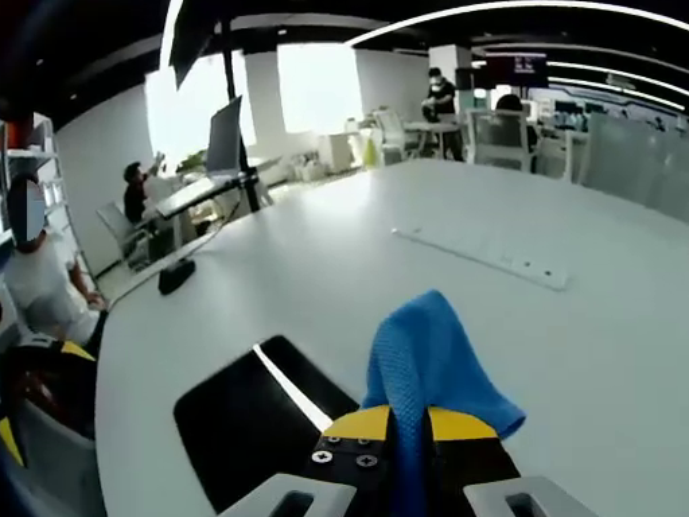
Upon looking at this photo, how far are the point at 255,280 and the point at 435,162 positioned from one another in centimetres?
86.6

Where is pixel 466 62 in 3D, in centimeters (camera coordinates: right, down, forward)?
(248.7, -458.4, 494.2)

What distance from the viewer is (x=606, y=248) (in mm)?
332

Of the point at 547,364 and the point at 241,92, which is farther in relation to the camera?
the point at 241,92

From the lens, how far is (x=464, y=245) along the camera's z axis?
40.6 cm

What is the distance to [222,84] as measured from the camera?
361.5cm

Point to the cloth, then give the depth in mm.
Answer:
(431, 364), 119 mm

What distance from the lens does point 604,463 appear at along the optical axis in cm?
9.6

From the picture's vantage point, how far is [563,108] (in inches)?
146.79

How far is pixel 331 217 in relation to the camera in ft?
2.01

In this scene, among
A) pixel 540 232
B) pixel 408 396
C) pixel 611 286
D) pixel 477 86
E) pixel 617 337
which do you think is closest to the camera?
pixel 408 396

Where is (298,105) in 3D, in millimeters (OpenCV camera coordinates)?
(-924, -2697, 4505)

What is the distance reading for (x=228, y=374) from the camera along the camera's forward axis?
0.26 metres

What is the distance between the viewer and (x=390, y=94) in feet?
17.09

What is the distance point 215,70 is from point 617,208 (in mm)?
5038

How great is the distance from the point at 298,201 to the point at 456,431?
759 mm

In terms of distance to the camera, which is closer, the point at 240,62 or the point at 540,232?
the point at 540,232

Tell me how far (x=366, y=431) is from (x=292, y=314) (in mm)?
266
